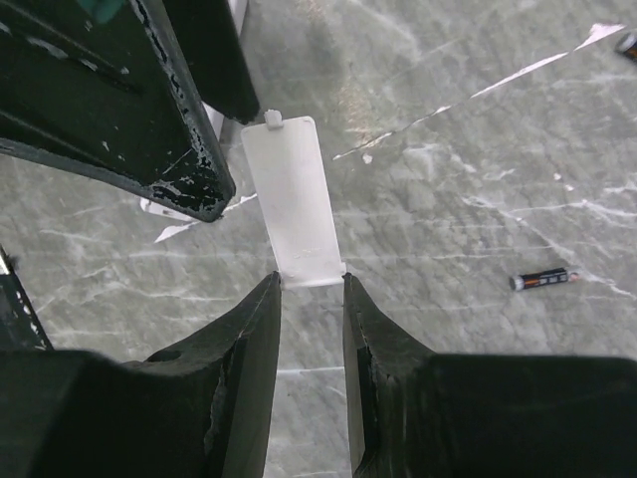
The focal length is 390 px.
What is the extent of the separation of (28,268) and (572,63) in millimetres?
385

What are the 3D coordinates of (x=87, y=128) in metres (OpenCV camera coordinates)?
(-0.053, -0.024, 0.085)

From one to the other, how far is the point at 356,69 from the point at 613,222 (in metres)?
0.191

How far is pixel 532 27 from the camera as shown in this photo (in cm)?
24.0

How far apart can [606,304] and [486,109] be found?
0.149 m

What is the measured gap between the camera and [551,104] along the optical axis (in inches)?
9.59

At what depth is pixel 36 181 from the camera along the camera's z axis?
0.867 ft

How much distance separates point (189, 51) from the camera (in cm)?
15.2

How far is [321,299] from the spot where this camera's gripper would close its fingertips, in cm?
11.5

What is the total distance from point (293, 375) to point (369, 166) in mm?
150

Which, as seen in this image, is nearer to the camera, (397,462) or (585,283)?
(397,462)

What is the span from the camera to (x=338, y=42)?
9.70 inches

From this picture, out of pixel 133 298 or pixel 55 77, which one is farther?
pixel 133 298

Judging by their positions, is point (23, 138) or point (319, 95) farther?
point (319, 95)

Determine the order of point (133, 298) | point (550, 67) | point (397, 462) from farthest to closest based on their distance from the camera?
point (133, 298) > point (550, 67) > point (397, 462)

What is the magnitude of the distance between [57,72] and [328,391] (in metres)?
0.242

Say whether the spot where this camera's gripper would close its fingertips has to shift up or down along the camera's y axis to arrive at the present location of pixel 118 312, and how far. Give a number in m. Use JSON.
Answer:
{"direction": "down", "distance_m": 0.034}

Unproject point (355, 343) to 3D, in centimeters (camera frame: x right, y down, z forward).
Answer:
(0.7, 2.3, 8.6)

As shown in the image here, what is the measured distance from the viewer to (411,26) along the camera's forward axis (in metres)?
0.244

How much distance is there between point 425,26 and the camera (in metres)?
0.243

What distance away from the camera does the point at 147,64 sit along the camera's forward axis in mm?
80

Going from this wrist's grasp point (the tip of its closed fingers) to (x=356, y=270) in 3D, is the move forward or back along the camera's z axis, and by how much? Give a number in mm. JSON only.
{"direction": "forward", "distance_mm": 110}

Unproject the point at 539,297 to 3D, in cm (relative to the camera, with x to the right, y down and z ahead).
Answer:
(14.0, 4.0, 25.5)

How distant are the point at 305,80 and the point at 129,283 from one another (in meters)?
0.180

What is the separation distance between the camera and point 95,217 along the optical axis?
0.264 meters

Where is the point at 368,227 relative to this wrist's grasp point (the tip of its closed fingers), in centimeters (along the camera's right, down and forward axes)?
(3.3, -2.4, 10.7)

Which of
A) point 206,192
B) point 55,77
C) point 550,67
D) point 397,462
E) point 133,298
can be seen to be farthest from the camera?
point 133,298
